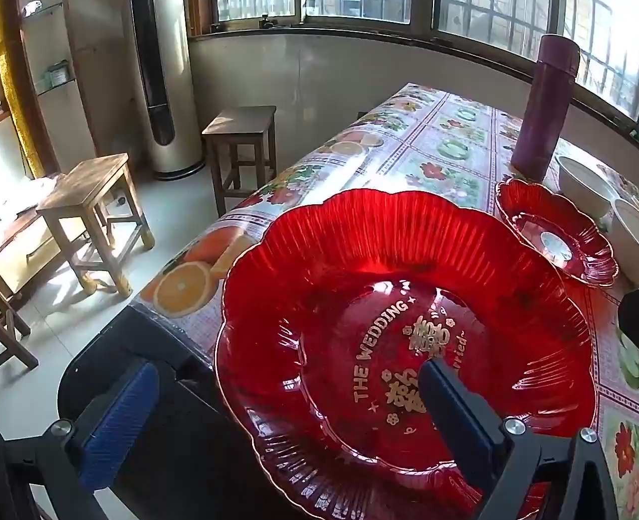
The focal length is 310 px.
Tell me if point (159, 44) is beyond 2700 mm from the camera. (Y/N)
N.

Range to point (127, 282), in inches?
41.3 in.

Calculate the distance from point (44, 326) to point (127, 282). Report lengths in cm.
47.4 cm.

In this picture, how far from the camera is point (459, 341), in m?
0.180 m.

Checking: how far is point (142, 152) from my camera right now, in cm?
175.2 cm.

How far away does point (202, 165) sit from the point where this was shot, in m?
1.798 m.

